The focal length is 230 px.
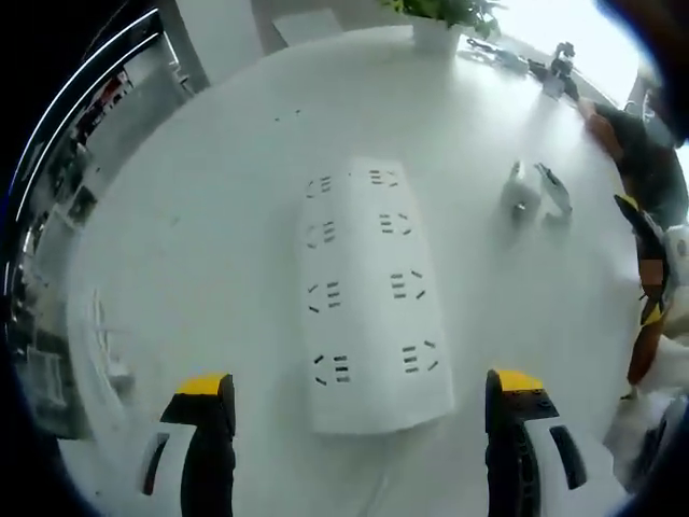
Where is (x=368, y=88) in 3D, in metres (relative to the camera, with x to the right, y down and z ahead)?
(0.025, -0.287, 0.281)

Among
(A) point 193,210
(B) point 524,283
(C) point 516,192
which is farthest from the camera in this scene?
(A) point 193,210

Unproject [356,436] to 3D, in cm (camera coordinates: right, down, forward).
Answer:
(0.3, 11.4, 12.3)

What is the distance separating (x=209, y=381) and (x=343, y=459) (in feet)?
0.349

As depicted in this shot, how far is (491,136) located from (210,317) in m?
0.380

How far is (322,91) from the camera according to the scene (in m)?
0.289

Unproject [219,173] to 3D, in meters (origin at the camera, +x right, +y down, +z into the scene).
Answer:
(-0.165, -0.116, 0.228)

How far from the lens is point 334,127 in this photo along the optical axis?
23.8cm

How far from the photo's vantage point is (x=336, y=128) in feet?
0.778

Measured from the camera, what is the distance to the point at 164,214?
216 millimetres

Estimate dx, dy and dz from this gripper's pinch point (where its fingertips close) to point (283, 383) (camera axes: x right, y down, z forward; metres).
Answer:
(-0.046, 0.031, 0.015)

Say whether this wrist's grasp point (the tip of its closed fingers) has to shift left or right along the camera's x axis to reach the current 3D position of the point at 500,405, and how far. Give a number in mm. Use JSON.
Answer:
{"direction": "right", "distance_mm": 62}

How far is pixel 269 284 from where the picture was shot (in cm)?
16.8

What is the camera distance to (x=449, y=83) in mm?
294

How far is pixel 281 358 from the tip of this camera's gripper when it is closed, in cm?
5.4

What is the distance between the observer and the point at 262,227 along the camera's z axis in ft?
0.620

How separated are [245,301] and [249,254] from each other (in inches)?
1.60

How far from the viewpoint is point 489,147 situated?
21.5 cm

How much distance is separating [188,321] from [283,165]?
7.20 inches

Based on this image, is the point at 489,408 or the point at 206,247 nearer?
the point at 489,408

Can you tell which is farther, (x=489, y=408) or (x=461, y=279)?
(x=461, y=279)

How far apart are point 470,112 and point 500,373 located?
1.130 feet

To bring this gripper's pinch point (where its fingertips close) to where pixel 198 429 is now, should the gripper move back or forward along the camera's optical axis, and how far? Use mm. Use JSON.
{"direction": "back", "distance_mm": 73}

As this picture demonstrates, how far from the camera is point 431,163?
0.671 ft

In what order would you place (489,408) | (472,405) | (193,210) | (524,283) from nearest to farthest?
1. (489,408)
2. (472,405)
3. (524,283)
4. (193,210)

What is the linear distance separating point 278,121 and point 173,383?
340mm

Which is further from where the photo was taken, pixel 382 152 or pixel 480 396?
pixel 382 152
